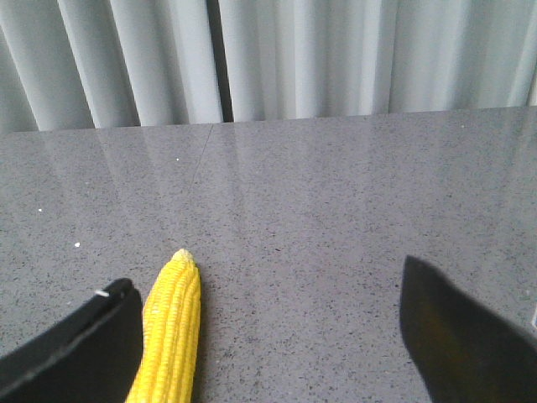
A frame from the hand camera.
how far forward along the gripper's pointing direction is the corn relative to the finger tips approximately 11.8 cm
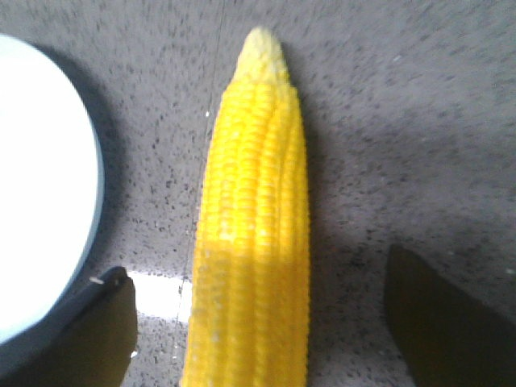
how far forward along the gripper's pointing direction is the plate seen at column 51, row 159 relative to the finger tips approximately 10.7 cm
